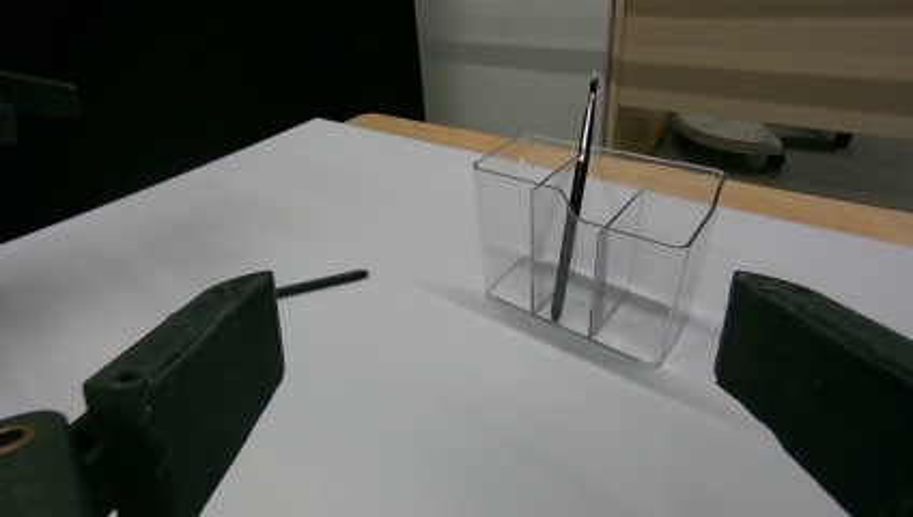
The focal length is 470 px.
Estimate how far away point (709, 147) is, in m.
1.844
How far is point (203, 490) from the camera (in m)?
0.067
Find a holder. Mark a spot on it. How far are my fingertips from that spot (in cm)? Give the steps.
Where the fingertips would meet: at (492, 285), depth ≈ 11.2 cm
Holder: at (644, 220), depth ≈ 28.5 cm
Forward = object depth - fingertip depth = 28.5 - 11.2 = 17.3 cm
Right of the fingertips ≈ 10.7 cm
Down from the fingertips ≈ -2.9 cm
Straight-line distance = sqrt(forward^2 + right^2 + down^2) = sqrt(17.3^2 + 10.7^2 + (-2.9)^2) = 20.5 cm
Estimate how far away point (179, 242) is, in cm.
44.3
